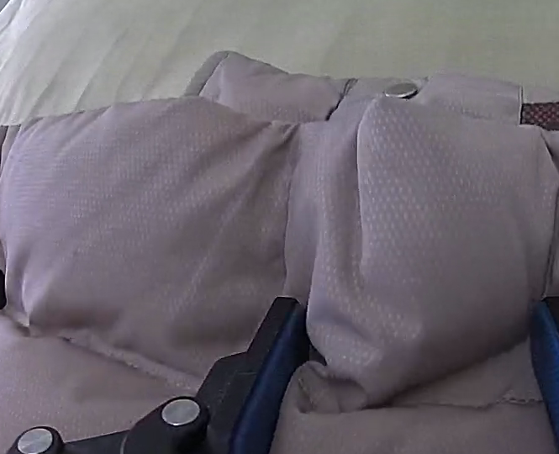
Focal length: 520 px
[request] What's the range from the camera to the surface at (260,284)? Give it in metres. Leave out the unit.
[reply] 0.141
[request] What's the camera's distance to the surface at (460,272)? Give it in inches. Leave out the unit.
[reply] 4.1
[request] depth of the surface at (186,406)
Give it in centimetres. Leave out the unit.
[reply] 8.6
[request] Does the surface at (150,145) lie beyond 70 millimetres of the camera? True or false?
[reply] True.
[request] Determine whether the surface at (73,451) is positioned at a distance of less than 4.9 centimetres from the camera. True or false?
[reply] False.
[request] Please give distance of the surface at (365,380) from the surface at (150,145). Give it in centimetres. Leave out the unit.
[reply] 10.1
